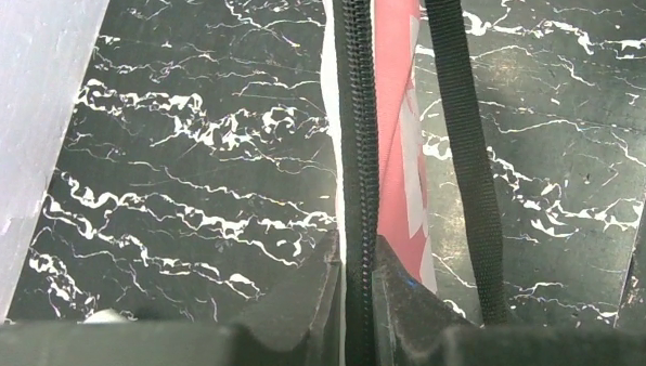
Find out if the point at (275, 117) is farther than 300 mm from the camera
Options: No | Yes
=> Yes
Which of the point at (477, 170) and the point at (578, 91) is at the greater distance from the camera?
Options: the point at (578, 91) | the point at (477, 170)
=> the point at (578, 91)
how far away is the point at (16, 7) from the camera in this shot
Options: 379 mm | 955 mm | 602 mm | 239 mm
=> 602 mm
distance from camera to the point at (436, 143)?
Options: 459 mm | 864 mm
=> 459 mm
distance the point at (436, 143) and the point at (477, 170)
Options: 808 mm | 229 mm | 1516 mm | 430 mm
=> 229 mm
